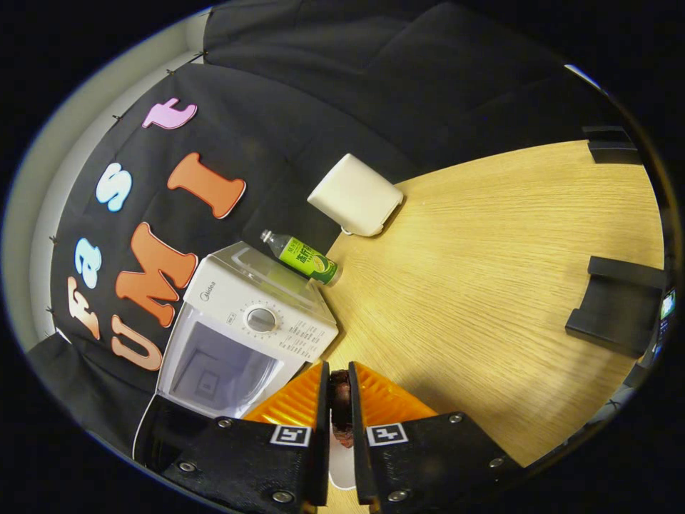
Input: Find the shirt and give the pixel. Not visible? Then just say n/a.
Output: n/a
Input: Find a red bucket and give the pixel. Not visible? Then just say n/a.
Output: n/a
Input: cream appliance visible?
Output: yes
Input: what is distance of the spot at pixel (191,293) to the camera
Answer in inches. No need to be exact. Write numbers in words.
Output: ten inches
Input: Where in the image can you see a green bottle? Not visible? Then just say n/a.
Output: (302,257)
